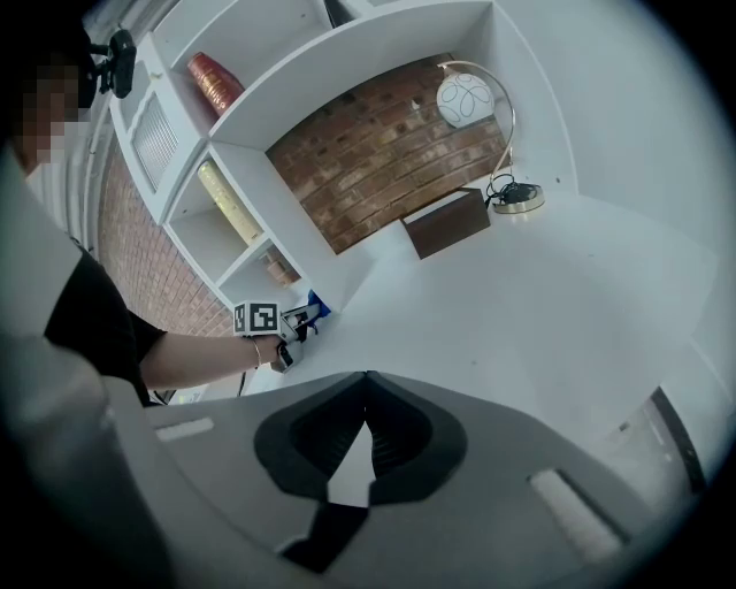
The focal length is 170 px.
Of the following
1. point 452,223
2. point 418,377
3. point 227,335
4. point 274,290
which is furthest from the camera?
point 227,335

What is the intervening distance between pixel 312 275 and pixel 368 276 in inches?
6.91

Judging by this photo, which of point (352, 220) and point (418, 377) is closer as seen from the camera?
point (418, 377)

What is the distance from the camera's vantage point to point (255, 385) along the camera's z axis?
385mm

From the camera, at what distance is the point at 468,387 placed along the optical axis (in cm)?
16.1

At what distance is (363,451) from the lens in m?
0.167

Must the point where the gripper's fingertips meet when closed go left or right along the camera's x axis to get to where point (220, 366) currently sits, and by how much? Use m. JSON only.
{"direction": "left", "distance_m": 0.242}

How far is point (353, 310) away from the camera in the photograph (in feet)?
1.376

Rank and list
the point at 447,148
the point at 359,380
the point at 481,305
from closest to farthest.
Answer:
the point at 359,380 < the point at 481,305 < the point at 447,148

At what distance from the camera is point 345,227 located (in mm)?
626

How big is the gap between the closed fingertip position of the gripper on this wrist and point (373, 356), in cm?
17.8

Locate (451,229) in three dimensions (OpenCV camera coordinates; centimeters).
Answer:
(20.0, -14.3, 38.4)

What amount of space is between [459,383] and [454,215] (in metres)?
0.354

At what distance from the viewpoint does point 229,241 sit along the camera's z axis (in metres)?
0.506

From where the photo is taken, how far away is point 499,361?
161 mm

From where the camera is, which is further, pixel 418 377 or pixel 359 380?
pixel 418 377

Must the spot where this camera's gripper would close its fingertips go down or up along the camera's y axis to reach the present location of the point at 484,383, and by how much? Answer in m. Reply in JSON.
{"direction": "down", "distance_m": 0.049}

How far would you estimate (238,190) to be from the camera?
28.3 cm

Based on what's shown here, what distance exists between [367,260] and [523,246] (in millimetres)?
450

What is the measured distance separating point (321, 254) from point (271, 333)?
0.888 ft

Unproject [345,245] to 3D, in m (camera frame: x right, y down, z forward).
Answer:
(-0.087, -0.170, 0.665)

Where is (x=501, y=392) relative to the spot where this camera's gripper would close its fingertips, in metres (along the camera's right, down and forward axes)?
(0.144, 0.053, 0.030)

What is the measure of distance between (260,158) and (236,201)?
0.211 metres

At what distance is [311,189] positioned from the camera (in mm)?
554

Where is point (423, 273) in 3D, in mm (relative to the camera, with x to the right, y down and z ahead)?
(125, -36, 380)

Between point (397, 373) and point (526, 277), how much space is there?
0.245 meters

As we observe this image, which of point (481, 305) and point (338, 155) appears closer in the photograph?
point (481, 305)
